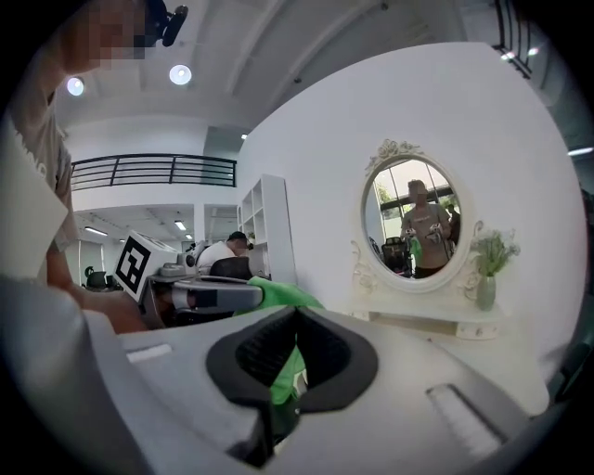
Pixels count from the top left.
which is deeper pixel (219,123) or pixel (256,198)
Pixel (219,123).
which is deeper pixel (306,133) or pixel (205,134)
Pixel (205,134).
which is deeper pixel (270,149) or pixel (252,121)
Pixel (252,121).
